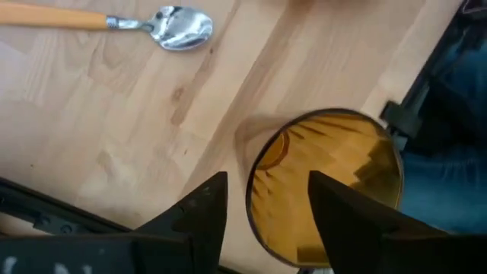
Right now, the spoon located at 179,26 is 19.5 centimeters from the gripper tips.
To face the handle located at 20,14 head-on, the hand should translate 21.4 centimeters to the left and 8.6 centimeters up.
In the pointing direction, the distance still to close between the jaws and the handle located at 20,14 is 14.9 centimeters.
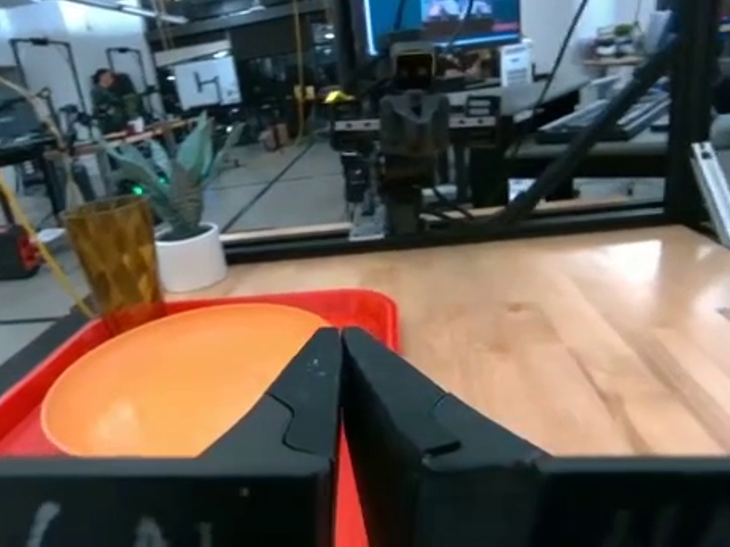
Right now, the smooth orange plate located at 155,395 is 39.3 centimeters from the gripper tips.
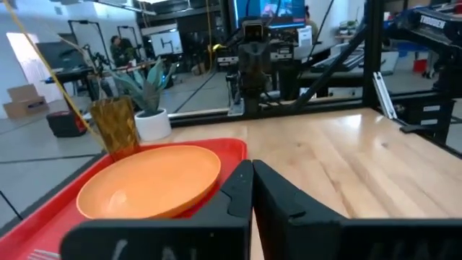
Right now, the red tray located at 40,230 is 44.6 centimeters from the gripper tips.
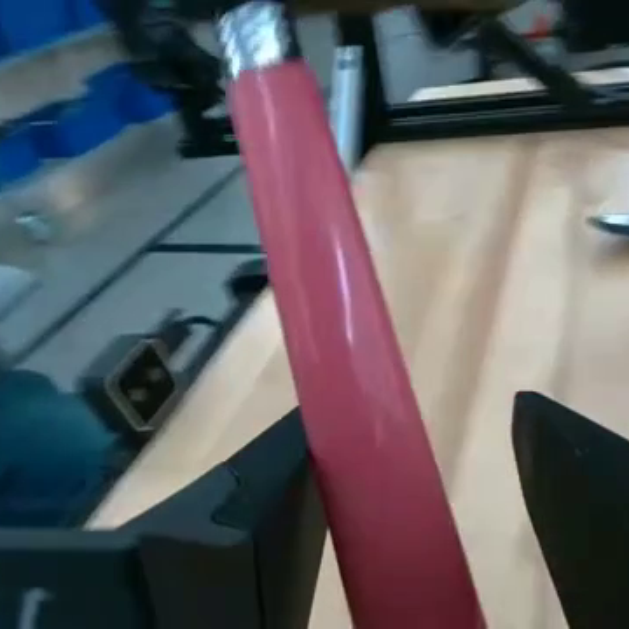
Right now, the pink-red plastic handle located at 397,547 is 3.1 centimeters from the gripper tips.
